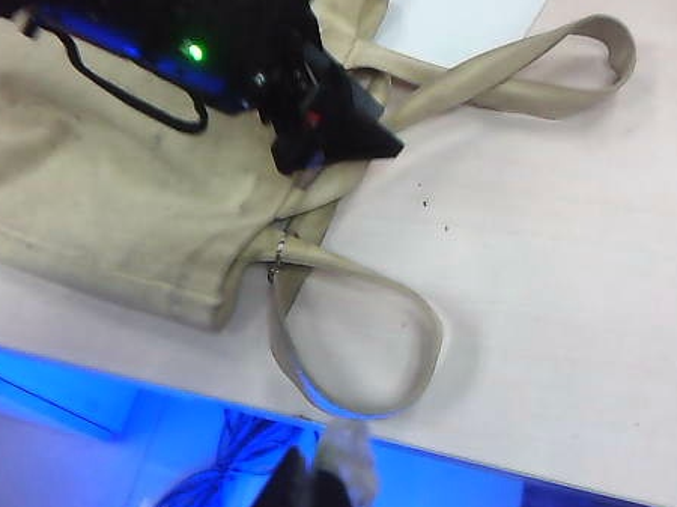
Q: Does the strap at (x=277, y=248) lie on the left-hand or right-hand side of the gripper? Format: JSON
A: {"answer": "left"}
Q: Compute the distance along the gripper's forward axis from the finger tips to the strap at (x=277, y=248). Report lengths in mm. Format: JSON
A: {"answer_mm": 283}
